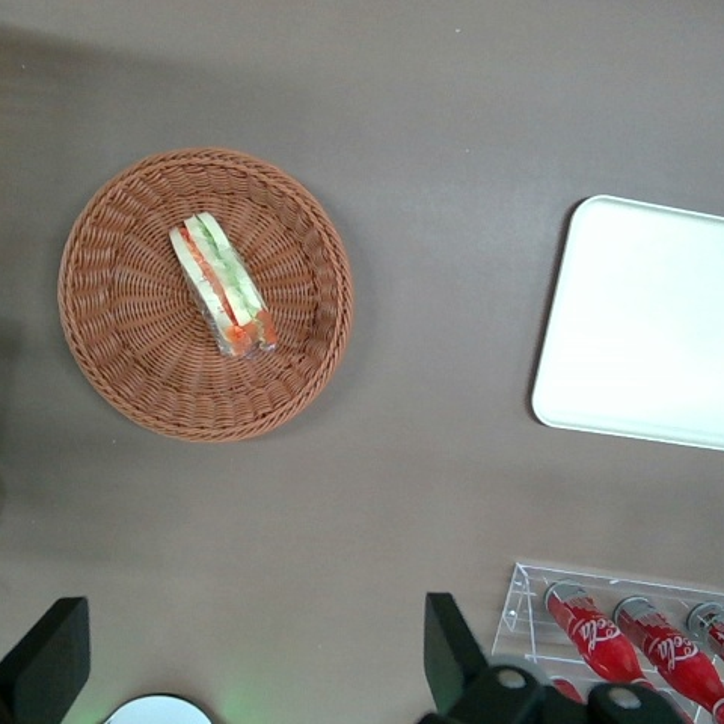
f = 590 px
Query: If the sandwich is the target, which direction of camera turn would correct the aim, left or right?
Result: left
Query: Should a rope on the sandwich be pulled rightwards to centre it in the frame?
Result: yes
